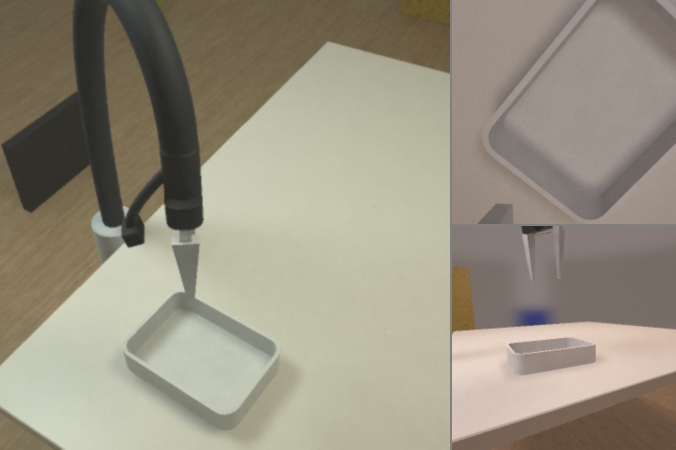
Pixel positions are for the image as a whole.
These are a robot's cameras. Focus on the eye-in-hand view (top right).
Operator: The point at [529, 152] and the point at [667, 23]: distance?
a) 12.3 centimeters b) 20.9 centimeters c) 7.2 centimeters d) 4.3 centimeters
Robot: b
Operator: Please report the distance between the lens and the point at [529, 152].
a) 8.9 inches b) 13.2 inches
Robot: b
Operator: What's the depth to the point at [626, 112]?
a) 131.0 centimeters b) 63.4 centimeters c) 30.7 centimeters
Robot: c
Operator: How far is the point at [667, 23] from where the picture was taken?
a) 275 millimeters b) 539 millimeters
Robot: a
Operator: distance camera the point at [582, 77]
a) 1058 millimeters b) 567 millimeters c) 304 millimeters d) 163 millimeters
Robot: c
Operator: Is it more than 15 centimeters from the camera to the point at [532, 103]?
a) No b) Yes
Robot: b
